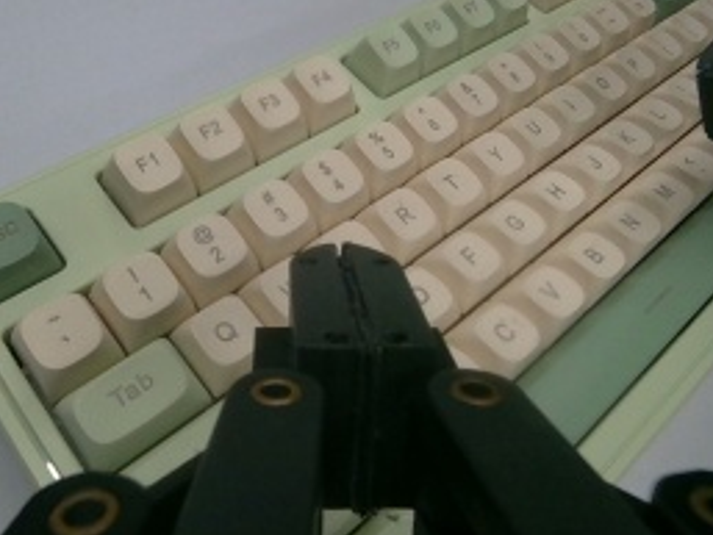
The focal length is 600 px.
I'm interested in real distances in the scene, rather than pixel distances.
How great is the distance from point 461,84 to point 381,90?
2.4 centimetres

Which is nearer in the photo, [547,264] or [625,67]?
[547,264]

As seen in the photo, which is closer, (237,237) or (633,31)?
(237,237)

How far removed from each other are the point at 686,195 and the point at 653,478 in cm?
8.0

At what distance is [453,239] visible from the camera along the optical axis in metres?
0.157

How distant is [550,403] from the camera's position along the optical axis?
0.141m

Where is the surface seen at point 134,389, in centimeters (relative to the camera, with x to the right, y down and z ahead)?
(-4.5, 2.5, 11.6)

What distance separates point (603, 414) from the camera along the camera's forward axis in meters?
0.148

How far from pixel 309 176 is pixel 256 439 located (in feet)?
0.324

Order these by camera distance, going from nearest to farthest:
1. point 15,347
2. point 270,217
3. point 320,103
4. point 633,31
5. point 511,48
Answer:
point 15,347
point 270,217
point 320,103
point 511,48
point 633,31

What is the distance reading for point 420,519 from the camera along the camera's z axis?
3.06 inches

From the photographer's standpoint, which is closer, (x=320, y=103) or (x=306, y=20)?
(x=320, y=103)

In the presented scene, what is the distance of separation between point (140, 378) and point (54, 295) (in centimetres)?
3.0

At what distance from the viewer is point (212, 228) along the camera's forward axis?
137 mm

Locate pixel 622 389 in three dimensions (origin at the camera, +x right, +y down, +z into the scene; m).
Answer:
(0.061, 0.028, 0.149)

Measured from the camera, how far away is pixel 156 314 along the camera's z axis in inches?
4.90

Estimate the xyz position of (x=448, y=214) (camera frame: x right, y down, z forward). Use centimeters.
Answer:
(2.3, -1.4, 16.3)

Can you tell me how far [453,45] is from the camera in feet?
0.640

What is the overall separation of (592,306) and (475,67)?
0.085 m

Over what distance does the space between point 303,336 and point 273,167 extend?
90 mm

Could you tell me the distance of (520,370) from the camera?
14.4 centimetres

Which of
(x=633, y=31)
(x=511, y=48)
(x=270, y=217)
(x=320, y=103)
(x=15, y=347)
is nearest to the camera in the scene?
(x=15, y=347)

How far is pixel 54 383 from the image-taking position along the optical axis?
0.114 metres
